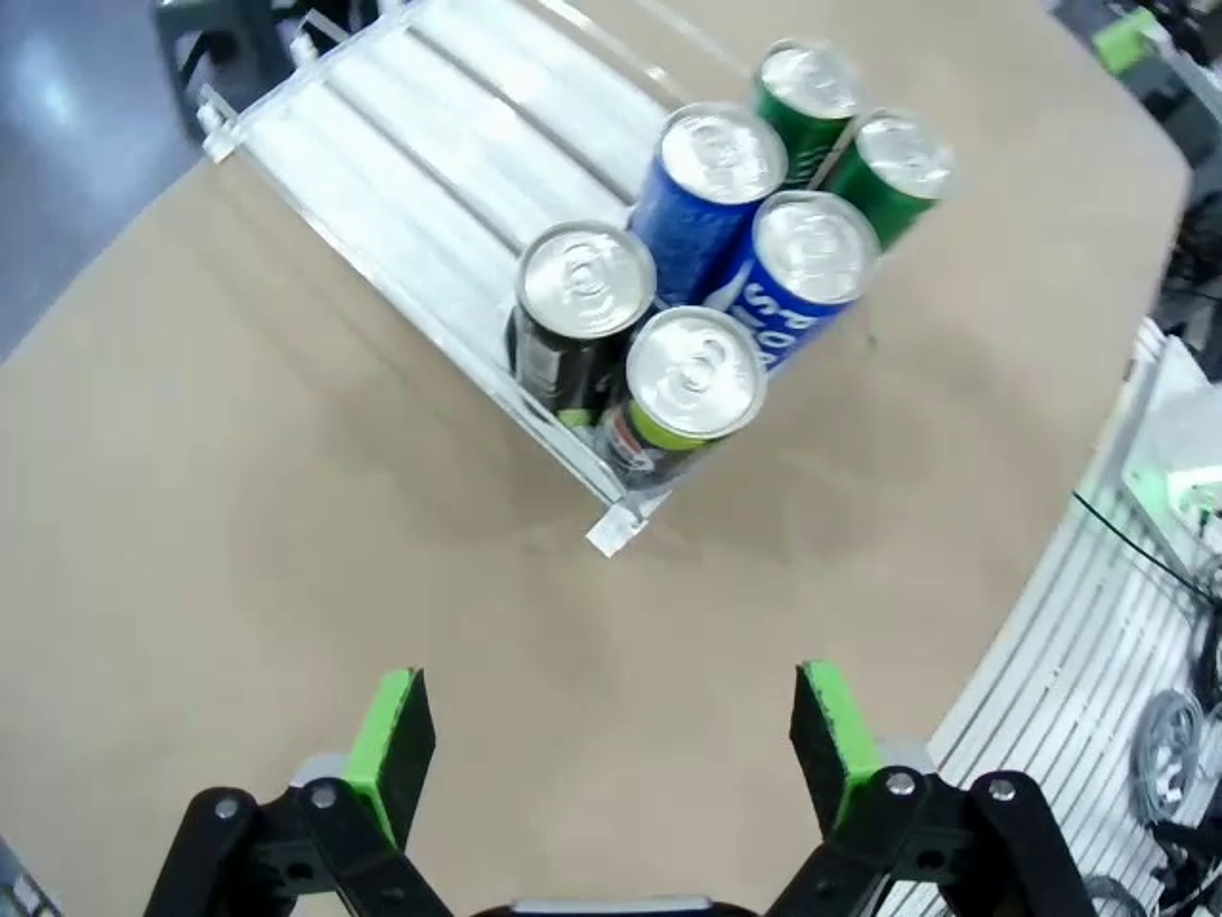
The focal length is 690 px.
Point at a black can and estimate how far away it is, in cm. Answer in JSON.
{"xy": [587, 277], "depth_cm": 25.3}
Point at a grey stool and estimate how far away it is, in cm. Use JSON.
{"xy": [231, 29], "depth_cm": 103.3}
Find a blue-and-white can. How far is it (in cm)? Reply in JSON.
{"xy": [799, 268], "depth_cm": 24.9}
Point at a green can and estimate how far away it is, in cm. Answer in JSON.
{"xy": [892, 172], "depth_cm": 26.7}
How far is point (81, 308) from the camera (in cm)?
33.9
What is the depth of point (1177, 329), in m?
1.531
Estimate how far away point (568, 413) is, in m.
0.331
